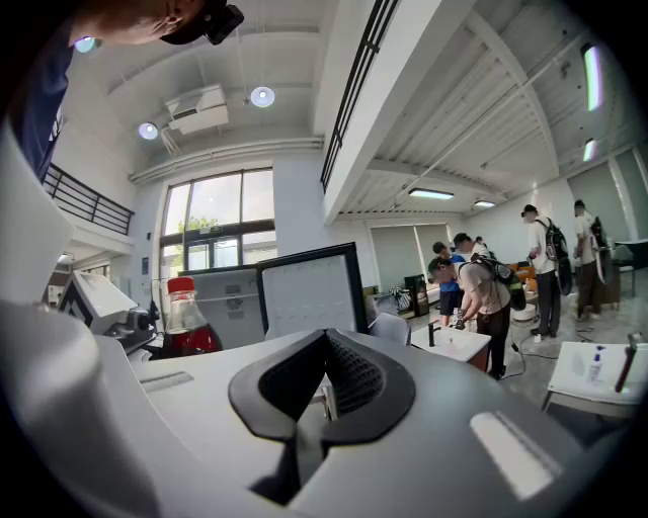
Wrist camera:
<question>Say whether the spot at pixel column 428, row 230 is located less than 8 metres from the camera that shot this. Return a boolean.</question>
<answer>true</answer>
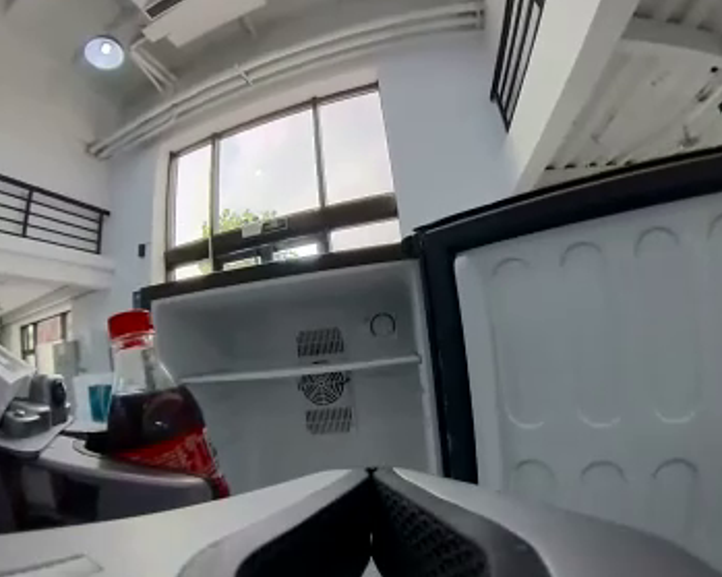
<question>Say whether the spot at pixel column 582, row 373 is located less than 0.5 metres from the camera that shot this. Return a boolean.</question>
<answer>true</answer>
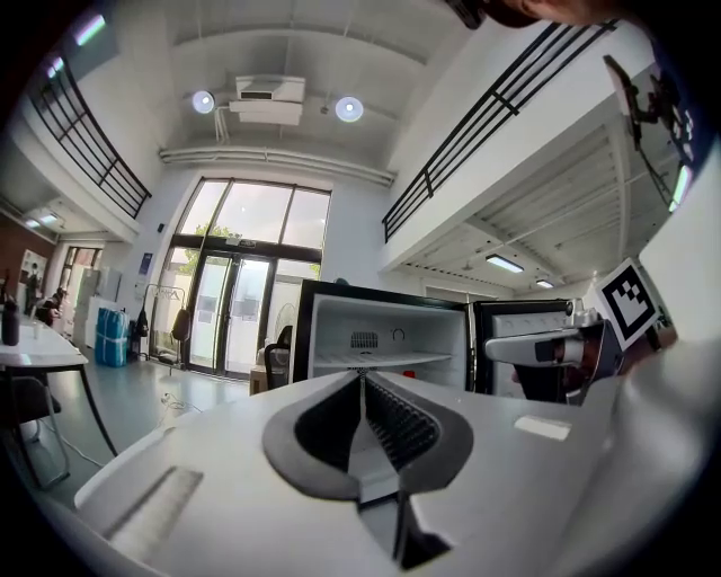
<question>Say whether the spot at pixel column 486, row 166 is located less than 2 metres from the camera that shot this. Return a boolean.</question>
<answer>true</answer>
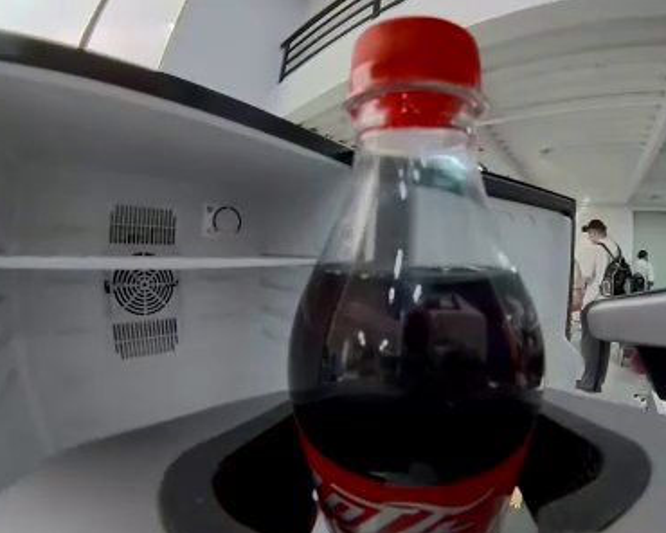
<question>Say whether the spot at pixel column 207, row 294 is located less than 0.6 metres from the camera that shot this. Return a boolean.</question>
<answer>true</answer>
